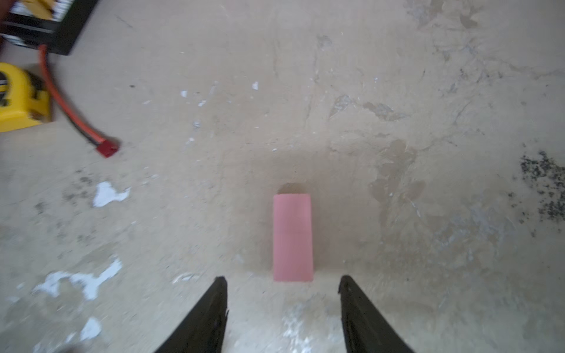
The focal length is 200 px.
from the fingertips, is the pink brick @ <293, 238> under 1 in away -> no
